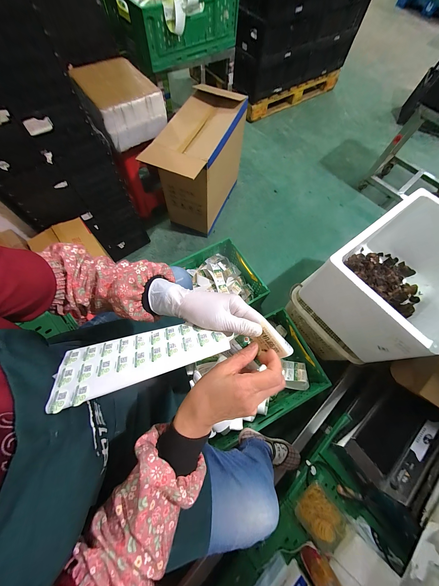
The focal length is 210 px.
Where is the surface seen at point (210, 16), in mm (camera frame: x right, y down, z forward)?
(-44, -1379, 1029)

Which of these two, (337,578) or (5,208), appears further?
(5,208)

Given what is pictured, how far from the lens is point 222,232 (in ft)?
4.576

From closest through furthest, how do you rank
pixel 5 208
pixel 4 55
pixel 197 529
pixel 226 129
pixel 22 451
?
pixel 22 451 < pixel 197 529 < pixel 4 55 < pixel 5 208 < pixel 226 129

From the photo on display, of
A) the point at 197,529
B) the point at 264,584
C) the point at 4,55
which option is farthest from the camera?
the point at 264,584

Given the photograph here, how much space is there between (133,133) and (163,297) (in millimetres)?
1108

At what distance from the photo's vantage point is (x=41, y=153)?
0.713m

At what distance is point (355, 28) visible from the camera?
158.0cm

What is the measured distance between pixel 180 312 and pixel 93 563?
27.0 cm

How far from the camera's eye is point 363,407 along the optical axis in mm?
873

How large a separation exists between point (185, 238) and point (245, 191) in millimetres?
603

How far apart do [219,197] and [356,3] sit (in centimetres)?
173.1

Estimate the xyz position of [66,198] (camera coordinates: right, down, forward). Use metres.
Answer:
(-0.624, -0.387, 0.842)

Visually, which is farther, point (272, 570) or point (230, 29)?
point (230, 29)

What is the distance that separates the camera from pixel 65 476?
212mm

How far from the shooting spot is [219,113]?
1.070 meters

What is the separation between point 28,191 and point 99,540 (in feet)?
3.311

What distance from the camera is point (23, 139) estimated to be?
0.666 meters

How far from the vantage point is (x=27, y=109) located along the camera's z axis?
62.6cm

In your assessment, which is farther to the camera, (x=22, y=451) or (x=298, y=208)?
(x=298, y=208)

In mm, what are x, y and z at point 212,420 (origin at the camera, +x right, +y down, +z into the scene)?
(-8, 155, 250)

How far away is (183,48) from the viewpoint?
113.0cm

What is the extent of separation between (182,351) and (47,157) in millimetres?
919
